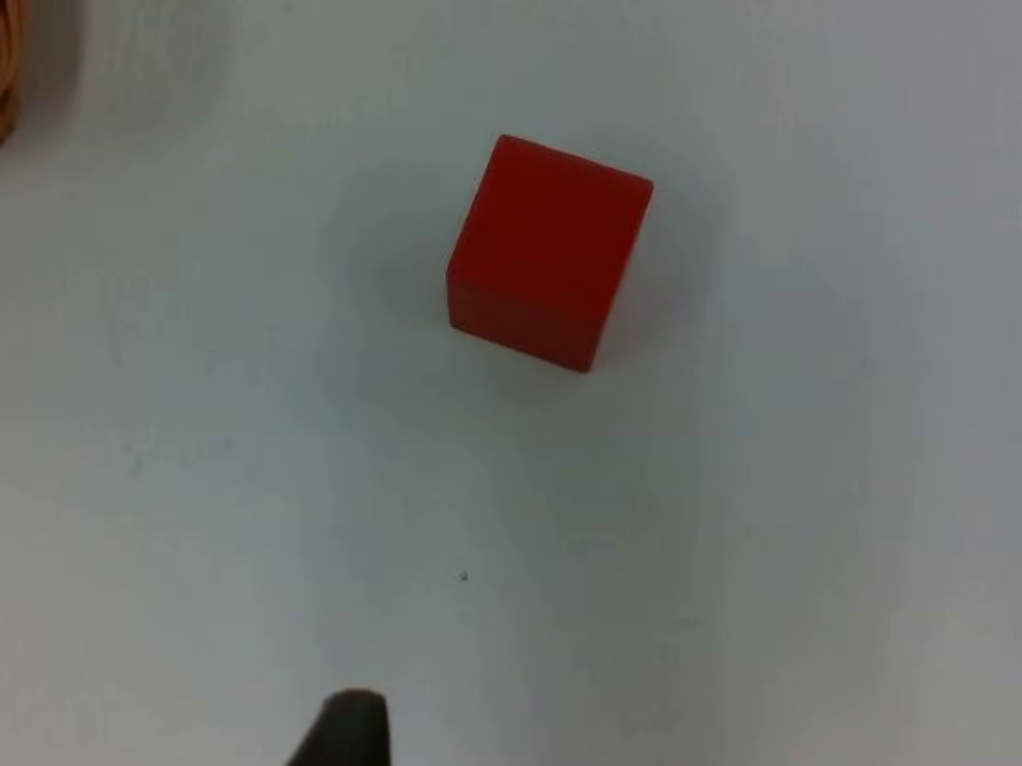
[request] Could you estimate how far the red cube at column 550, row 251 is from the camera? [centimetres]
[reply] About 32.8 centimetres.
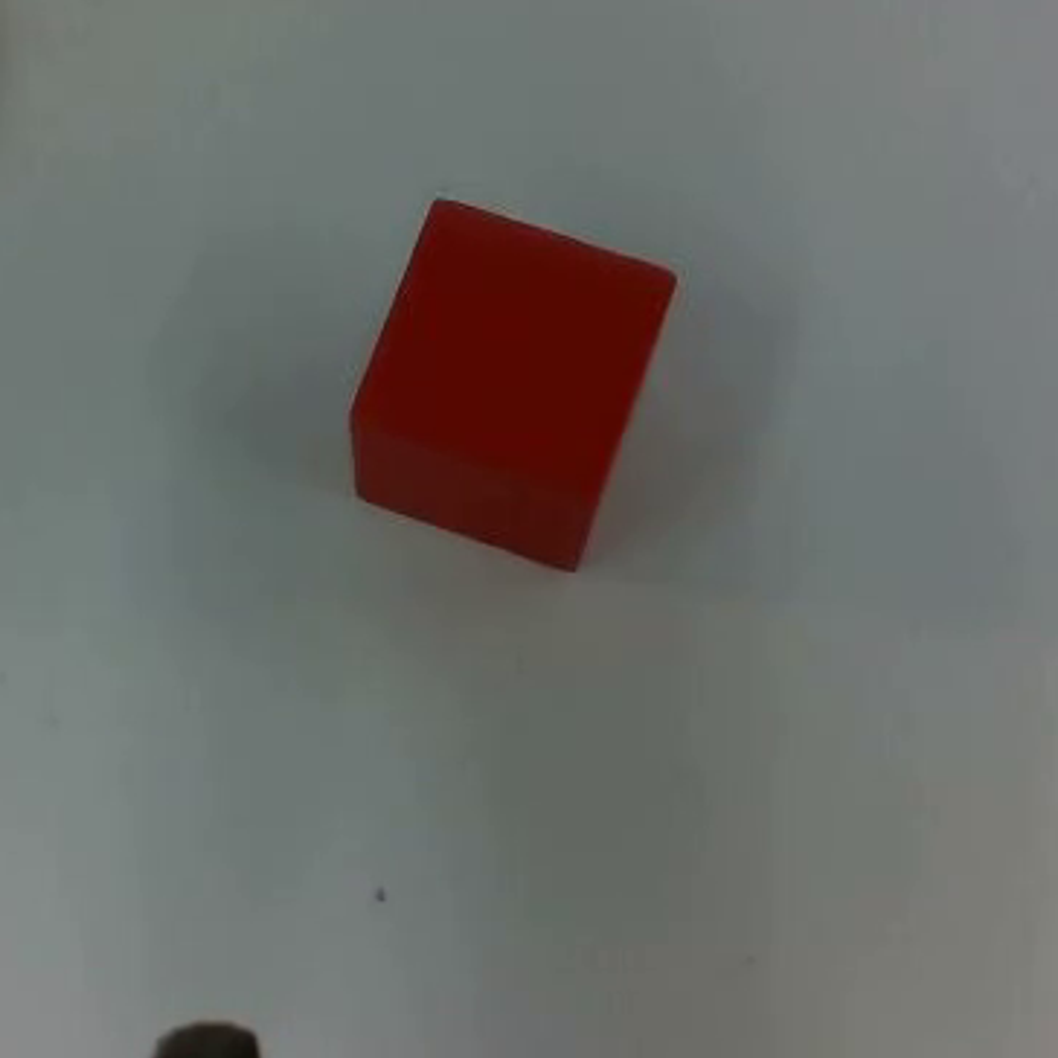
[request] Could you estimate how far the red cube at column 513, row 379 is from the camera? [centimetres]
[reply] About 33.0 centimetres.
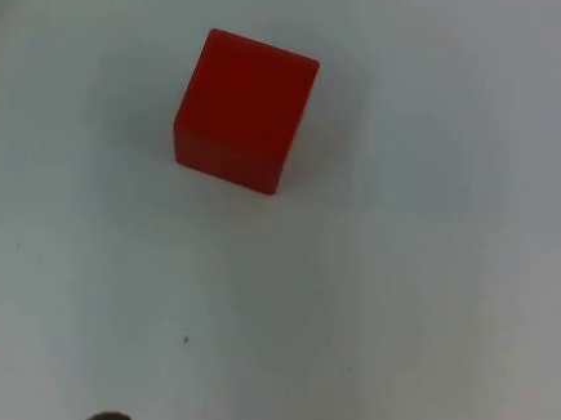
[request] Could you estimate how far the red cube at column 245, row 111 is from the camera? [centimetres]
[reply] About 32.9 centimetres.
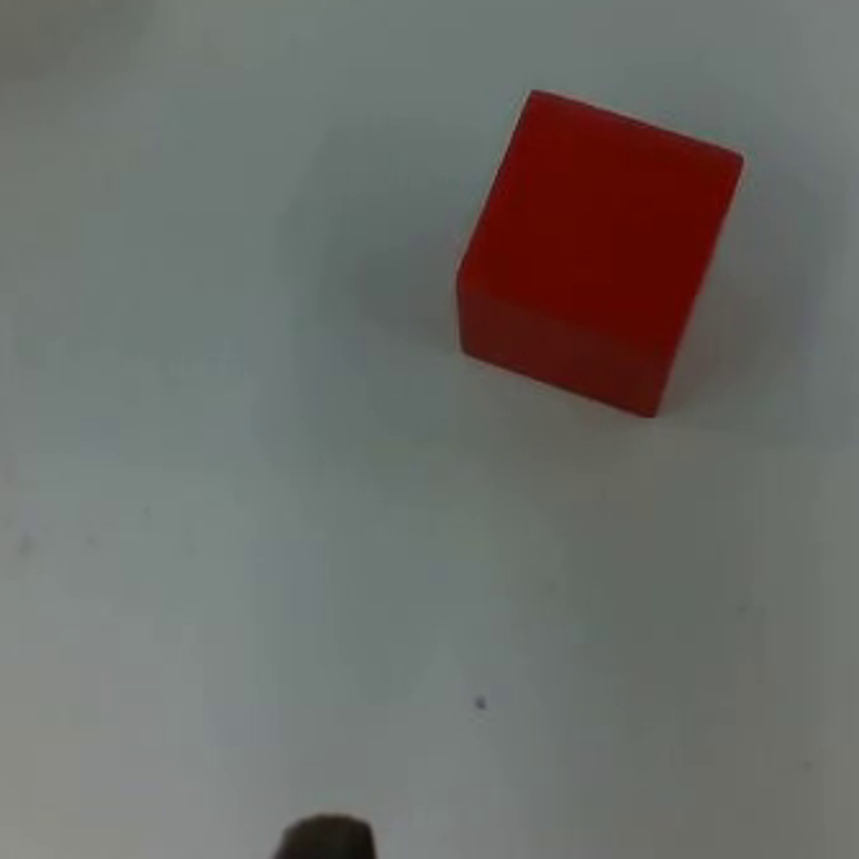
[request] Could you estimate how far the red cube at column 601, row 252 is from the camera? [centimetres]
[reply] About 33.0 centimetres.
